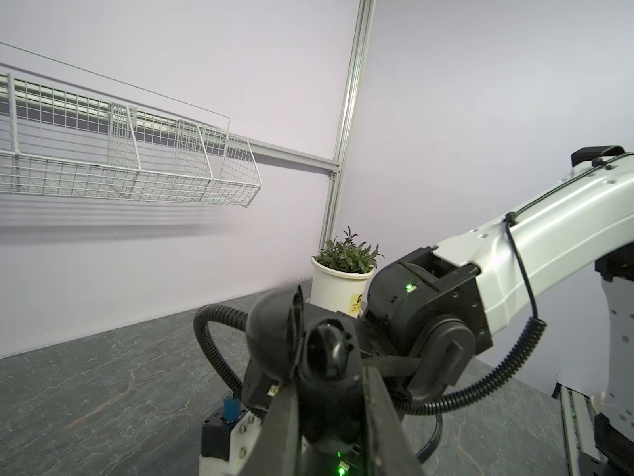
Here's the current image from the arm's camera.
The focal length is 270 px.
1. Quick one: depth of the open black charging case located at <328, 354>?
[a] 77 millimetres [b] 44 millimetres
[a] 77 millimetres
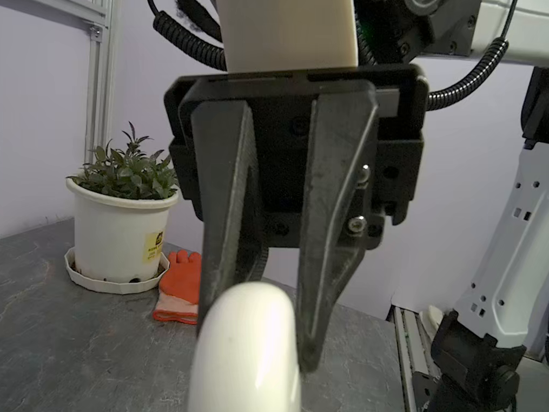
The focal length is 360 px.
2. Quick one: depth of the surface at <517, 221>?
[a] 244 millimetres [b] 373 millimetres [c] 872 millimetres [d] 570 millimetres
[b] 373 millimetres
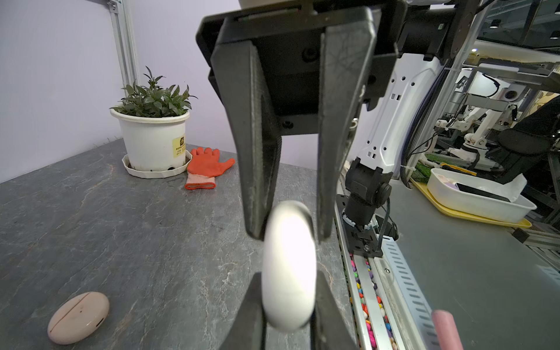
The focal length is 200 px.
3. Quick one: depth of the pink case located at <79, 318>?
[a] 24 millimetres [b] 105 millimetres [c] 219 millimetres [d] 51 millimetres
[c] 219 millimetres
